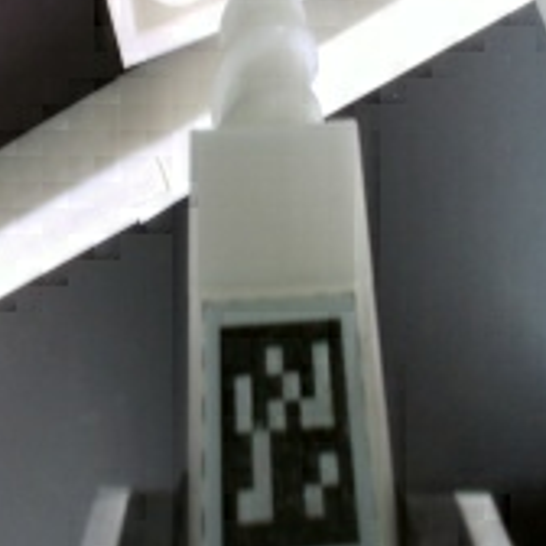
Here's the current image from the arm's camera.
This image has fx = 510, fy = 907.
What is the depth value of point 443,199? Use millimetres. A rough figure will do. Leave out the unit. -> 285
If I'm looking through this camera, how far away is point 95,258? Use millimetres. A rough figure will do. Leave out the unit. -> 263
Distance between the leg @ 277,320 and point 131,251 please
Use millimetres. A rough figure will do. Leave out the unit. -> 194
